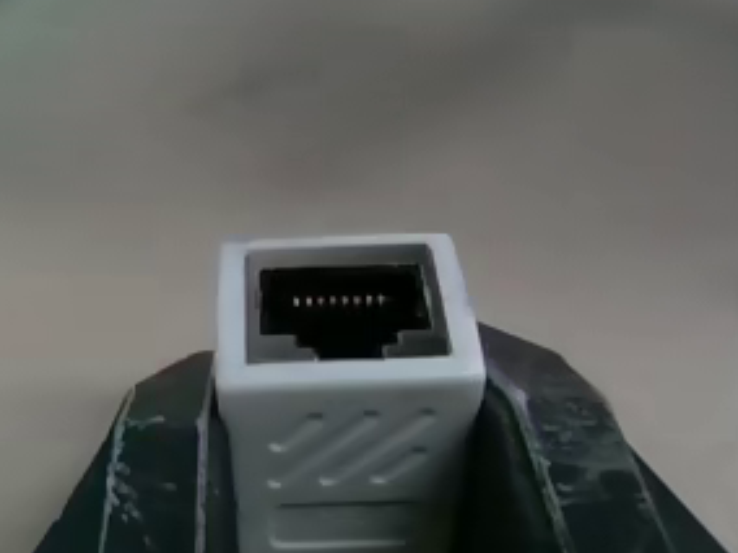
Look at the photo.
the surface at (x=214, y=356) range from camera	8.6 centimeters.
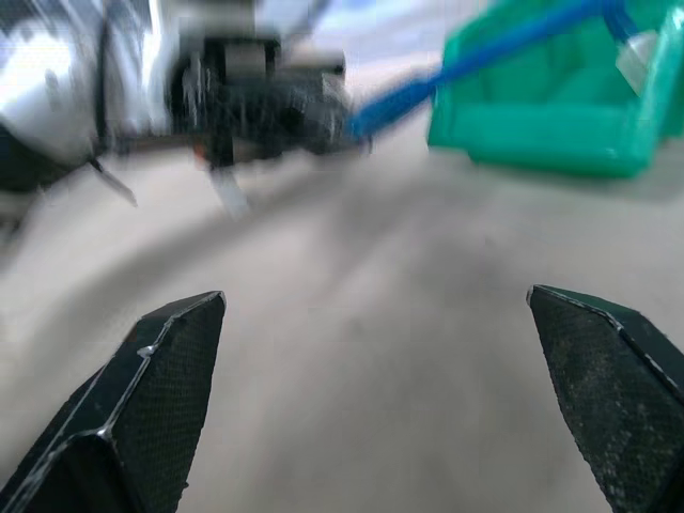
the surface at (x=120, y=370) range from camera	6.4 centimeters.
